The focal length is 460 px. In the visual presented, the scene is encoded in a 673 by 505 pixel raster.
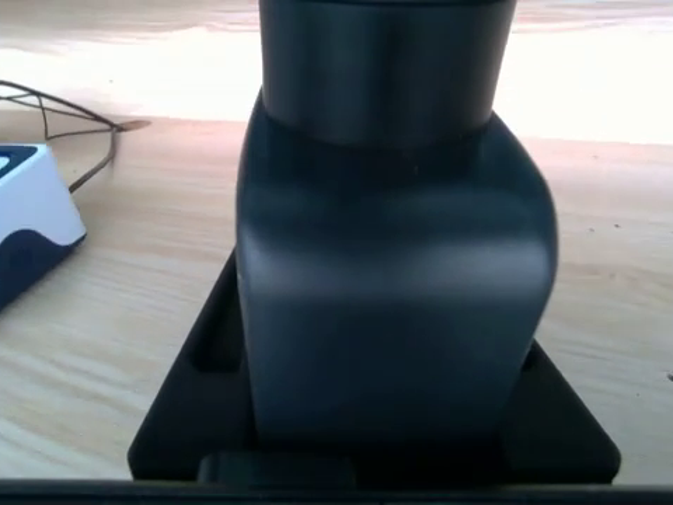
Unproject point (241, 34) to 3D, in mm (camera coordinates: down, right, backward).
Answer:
(-234, -102, -484)

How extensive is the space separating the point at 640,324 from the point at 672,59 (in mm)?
266

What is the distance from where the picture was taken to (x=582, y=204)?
0.30m

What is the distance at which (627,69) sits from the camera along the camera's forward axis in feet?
1.23

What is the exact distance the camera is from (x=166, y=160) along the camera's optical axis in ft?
1.40

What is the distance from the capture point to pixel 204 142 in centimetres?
46.4

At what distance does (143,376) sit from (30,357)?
0.205ft

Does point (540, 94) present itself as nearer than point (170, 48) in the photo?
Yes

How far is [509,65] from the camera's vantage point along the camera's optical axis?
0.40 m

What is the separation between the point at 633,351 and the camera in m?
0.20

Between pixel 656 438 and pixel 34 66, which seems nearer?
pixel 656 438

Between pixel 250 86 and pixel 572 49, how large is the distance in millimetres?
320

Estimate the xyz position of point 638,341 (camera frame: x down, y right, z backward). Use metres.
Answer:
(0.038, 0.129, -0.202)

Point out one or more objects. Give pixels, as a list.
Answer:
- dark block (393, 267)

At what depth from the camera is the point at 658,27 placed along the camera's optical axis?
13.91 inches

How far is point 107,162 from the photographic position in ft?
1.43

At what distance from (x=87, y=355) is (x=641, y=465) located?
0.736 ft

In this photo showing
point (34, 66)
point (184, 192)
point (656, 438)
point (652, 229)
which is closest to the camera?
point (656, 438)
